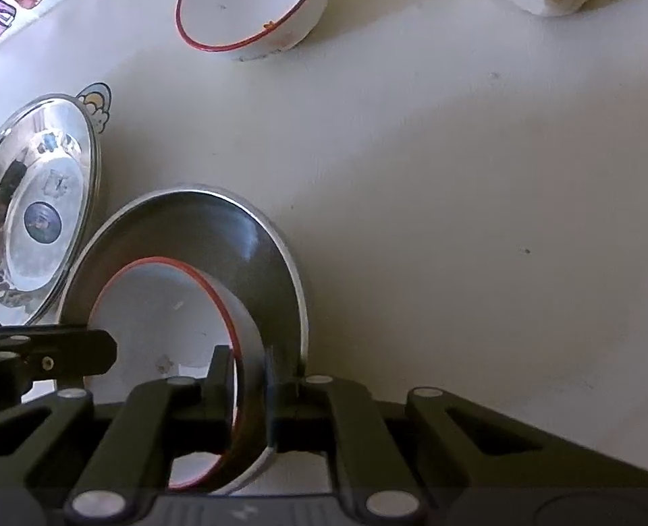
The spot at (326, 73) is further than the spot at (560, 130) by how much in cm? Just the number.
5.2
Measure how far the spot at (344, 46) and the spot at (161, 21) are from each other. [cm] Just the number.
15.0
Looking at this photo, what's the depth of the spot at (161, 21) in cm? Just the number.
30.5
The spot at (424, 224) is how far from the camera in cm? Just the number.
20.8
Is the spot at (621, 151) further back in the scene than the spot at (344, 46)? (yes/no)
No.
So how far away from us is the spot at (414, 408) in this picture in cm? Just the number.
8.7
